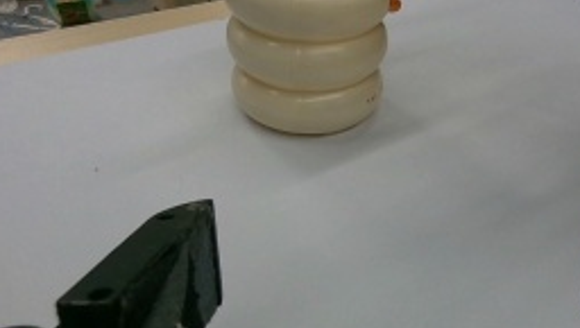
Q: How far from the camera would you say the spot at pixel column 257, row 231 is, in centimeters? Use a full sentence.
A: The range from the camera to the spot at pixel column 257, row 231 is 26.1cm.
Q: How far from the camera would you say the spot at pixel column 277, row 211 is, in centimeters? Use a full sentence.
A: The range from the camera to the spot at pixel column 277, row 211 is 27.4cm.
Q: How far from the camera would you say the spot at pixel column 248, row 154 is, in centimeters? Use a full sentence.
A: The range from the camera to the spot at pixel column 248, row 154 is 31.4cm.
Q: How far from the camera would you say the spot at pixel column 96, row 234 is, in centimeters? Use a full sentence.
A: The range from the camera to the spot at pixel column 96, row 234 is 26.2cm.
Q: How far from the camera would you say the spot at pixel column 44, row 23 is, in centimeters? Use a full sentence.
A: The range from the camera to the spot at pixel column 44, row 23 is 213.1cm.
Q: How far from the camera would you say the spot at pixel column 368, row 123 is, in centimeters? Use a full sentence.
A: The range from the camera to the spot at pixel column 368, row 123 is 34.2cm.
